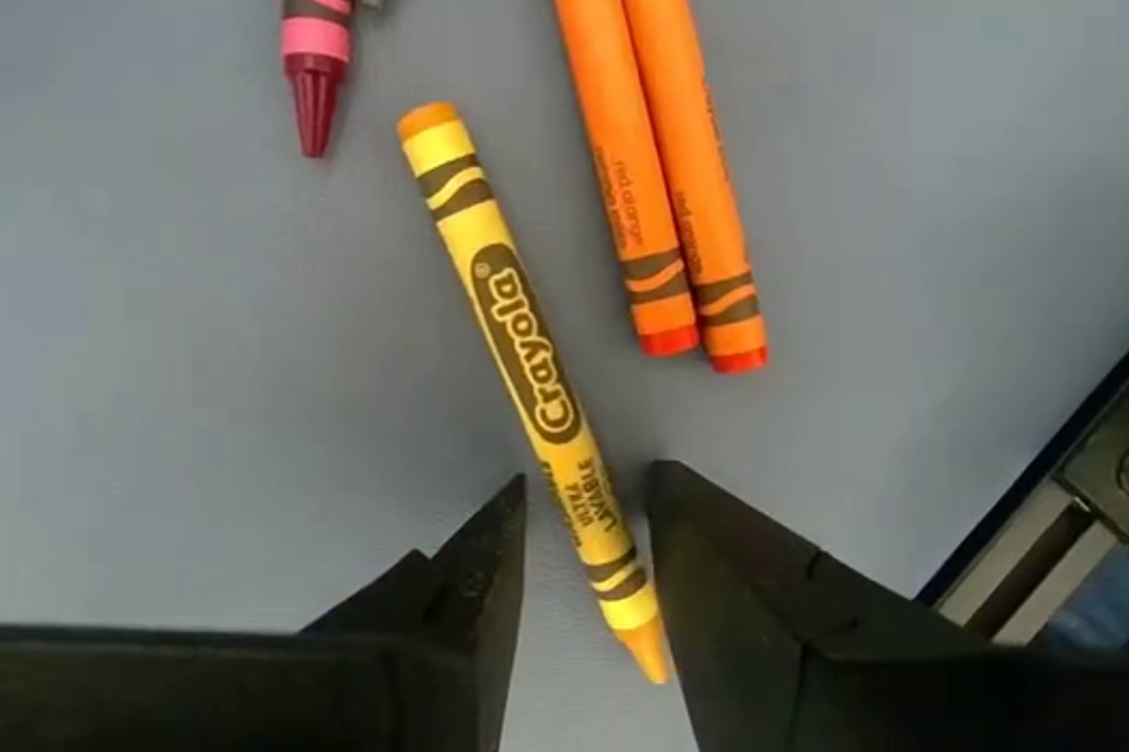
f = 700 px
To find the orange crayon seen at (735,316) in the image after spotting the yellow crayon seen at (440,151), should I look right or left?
Right
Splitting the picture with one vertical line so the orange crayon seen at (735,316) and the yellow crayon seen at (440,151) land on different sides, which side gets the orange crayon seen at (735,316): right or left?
Right
